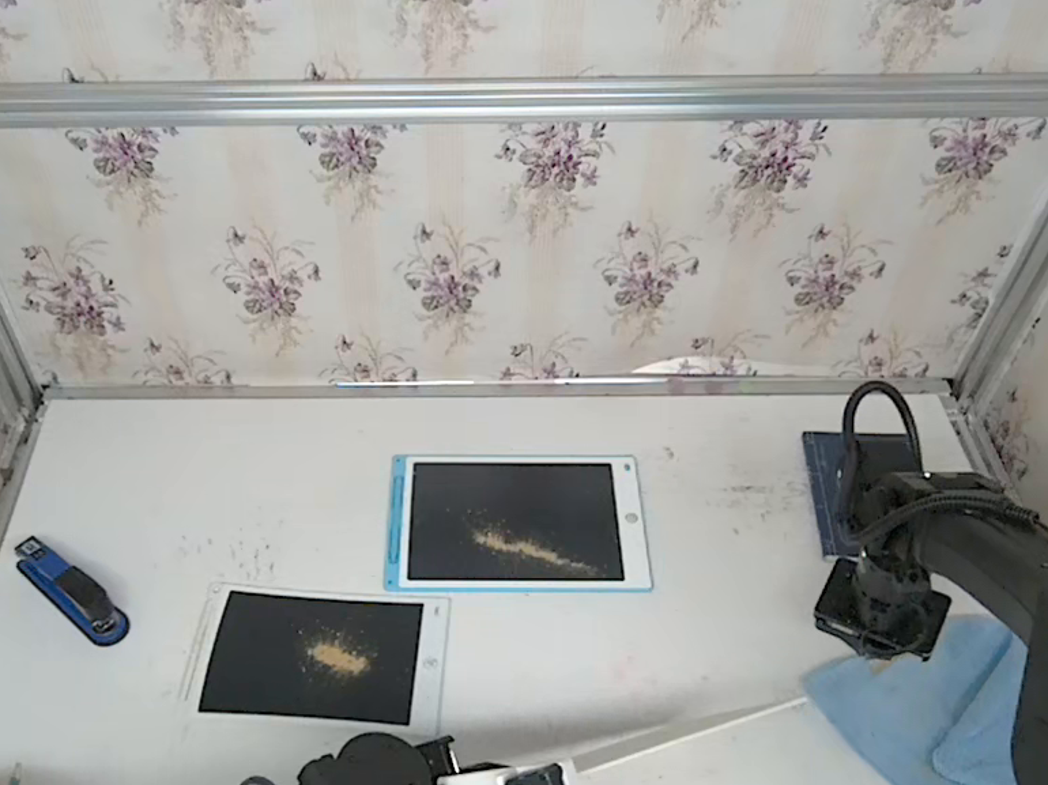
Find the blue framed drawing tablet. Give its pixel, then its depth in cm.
(524, 523), 110.6 cm
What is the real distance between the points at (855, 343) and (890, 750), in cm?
54.1
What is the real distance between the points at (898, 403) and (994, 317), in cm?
39.8
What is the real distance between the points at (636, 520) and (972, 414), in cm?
51.4
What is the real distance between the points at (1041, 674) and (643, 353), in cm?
77.7
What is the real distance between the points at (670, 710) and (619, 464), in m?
0.310
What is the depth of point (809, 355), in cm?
127.0
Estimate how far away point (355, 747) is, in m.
0.578
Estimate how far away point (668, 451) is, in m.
1.182
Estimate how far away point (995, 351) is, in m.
1.215
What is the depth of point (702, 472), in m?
1.156
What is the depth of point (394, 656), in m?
0.995
